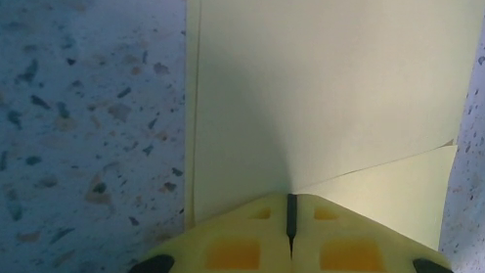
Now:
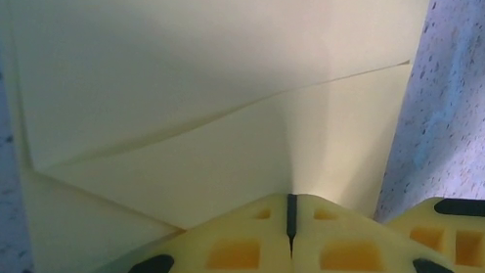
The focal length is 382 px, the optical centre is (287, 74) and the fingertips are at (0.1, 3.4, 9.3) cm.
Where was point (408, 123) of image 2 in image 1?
[455, 191]
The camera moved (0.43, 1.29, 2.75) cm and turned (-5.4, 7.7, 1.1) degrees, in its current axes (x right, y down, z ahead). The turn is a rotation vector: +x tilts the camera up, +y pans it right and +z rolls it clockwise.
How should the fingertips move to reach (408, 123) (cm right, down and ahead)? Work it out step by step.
In image 1: (455, 191)
Lens distortion: small
Corrected for the turn = (455, 191) rotated by (5.4, -7.7, -1.1) degrees = (395, 146)
Shift in y = 146 - 123 = 23 px
Pixels from centre = 146 - 74 = 72 px
Depth = (focal length × move down - pixels from centre × move ahead) / shift = (382 × 1.29 - 72 × 2.75) / 23 = (492.78 - 198) / 23 = 294.78 / 23 = 12.8 cm
Right of the camera = (x - centre x) × depth / focal length = (408 - 287) × 12.8 / 382 = 4.1 cm
Down from the camera = (y - centre y) × depth / focal length = (123 - 74) × 12.8 / 382 = 1.6 cm
From the fingertips = (right, down, depth) - fingertips = (4.1, 1.6, 12.8) - (0.1, 3.4, 9.3) = (4.0, -1.8, 3.5) cm
Between the fingers? no
